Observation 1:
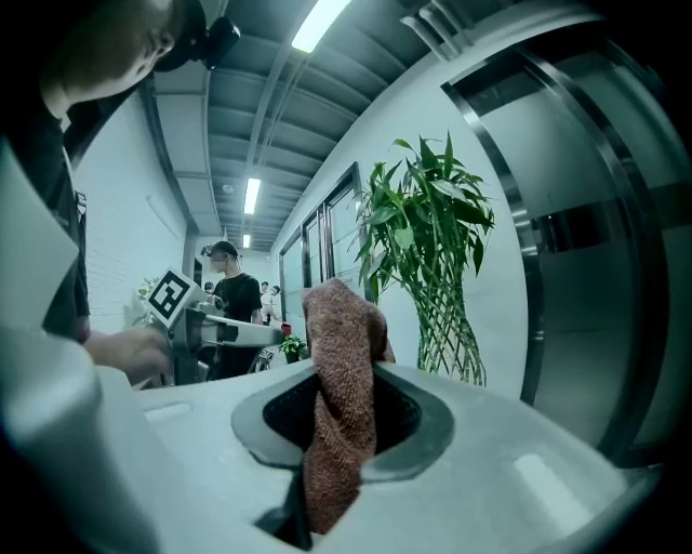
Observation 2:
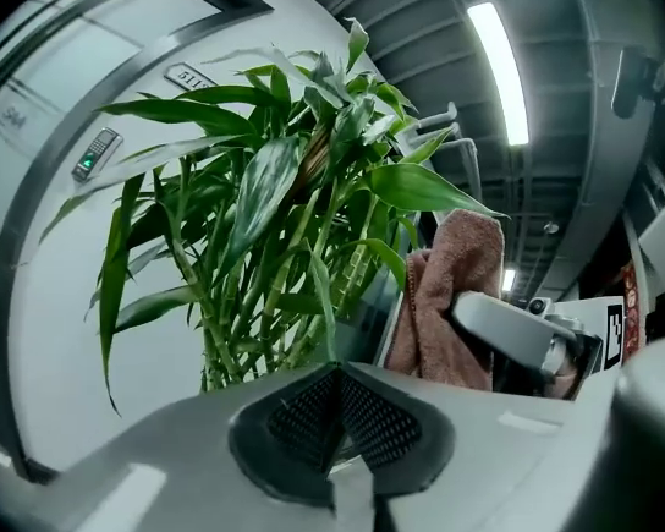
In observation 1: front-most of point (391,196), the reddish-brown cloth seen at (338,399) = The reddish-brown cloth seen at (338,399)
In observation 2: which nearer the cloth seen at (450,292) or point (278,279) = The cloth seen at (450,292)
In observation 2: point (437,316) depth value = 9.9 cm
